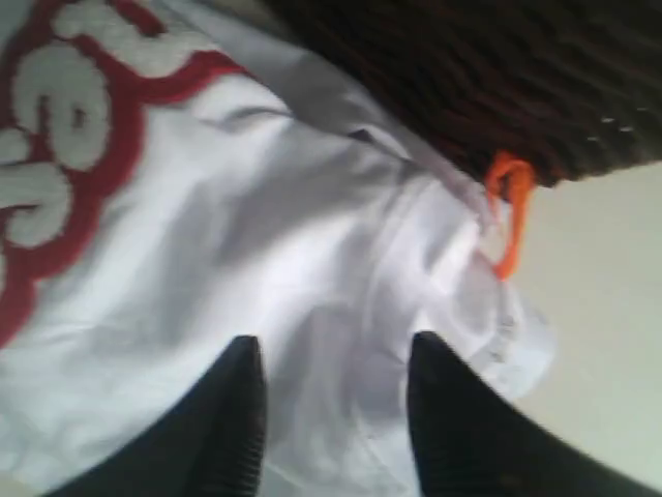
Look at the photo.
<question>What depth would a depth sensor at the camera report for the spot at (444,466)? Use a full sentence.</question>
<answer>Seen from the camera, the spot at (444,466) lies at a depth of 8.9 cm.</answer>
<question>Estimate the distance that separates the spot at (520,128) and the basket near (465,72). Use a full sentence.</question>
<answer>The segment joining the spot at (520,128) and the basket near (465,72) has a length of 2.7 cm.</answer>
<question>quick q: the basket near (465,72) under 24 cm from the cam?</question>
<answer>yes</answer>
